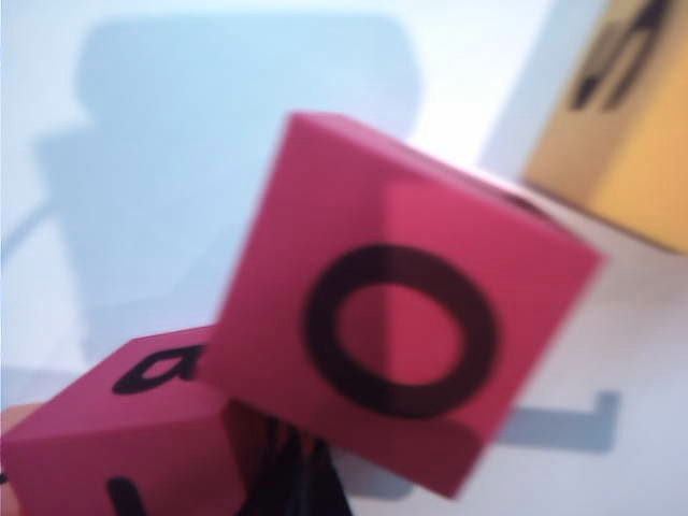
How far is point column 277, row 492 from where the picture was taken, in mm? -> 79 mm
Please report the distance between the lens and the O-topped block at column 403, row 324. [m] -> 0.078 m
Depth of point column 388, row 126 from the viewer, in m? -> 0.120 m
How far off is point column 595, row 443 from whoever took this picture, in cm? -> 13.5 cm
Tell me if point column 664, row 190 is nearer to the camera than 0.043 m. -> no
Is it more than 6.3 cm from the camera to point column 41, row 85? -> yes
